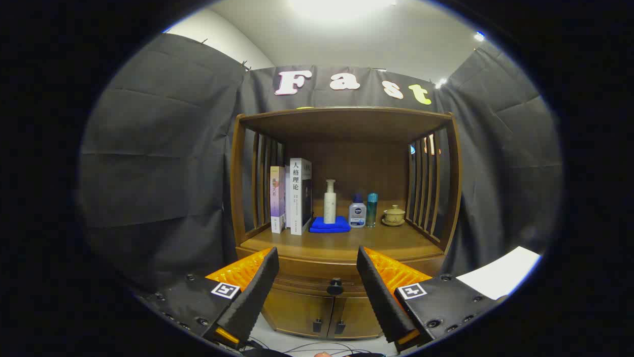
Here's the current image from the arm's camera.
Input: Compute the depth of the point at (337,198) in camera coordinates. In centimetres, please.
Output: 71.0cm
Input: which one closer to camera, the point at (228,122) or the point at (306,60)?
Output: The point at (228,122)
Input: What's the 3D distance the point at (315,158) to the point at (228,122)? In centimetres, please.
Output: 75.7cm
